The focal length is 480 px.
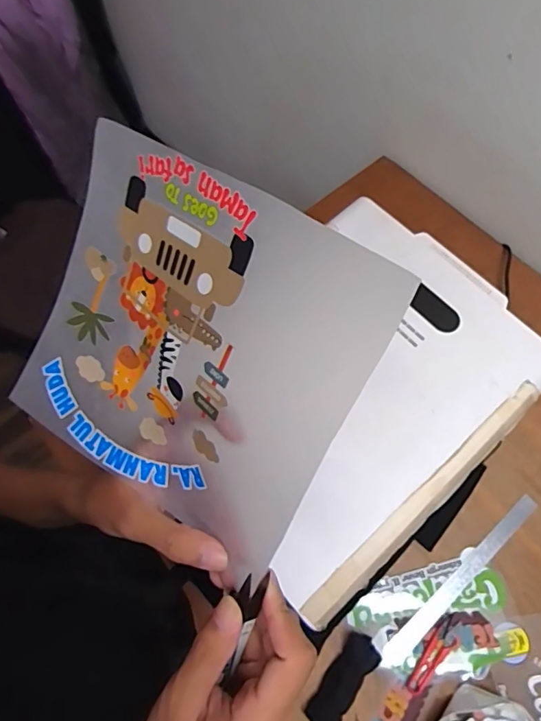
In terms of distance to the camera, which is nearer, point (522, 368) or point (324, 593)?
point (324, 593)

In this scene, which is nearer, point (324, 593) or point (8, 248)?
point (324, 593)

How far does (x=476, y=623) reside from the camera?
2.350 feet

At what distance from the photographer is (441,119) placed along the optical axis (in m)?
0.810

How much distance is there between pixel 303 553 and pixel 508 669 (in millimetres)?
379

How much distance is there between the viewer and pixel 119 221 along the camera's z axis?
0.935 ft

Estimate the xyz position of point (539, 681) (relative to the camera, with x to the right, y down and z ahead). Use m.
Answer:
(0.382, 0.456, 0.693)

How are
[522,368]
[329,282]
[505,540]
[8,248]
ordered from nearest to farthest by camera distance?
[329,282] → [522,368] → [505,540] → [8,248]

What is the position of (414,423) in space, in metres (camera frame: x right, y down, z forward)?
(0.195, 0.085, 0.653)

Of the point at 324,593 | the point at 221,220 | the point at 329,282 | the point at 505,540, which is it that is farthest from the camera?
the point at 505,540

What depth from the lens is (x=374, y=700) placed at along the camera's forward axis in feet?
2.236

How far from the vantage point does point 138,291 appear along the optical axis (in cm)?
28.7

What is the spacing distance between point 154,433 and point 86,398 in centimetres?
5.4

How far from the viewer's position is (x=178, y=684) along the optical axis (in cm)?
24.8

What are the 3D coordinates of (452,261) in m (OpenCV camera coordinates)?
(0.285, -0.157, 0.749)

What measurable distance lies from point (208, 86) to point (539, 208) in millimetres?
618

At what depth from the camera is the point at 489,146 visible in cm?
81.9

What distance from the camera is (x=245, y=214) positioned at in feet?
0.761

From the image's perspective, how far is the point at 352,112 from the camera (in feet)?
2.732

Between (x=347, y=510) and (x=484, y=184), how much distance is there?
2.170ft

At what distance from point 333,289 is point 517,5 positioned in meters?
0.600

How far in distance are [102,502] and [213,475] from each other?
0.271 feet

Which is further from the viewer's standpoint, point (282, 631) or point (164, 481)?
point (164, 481)
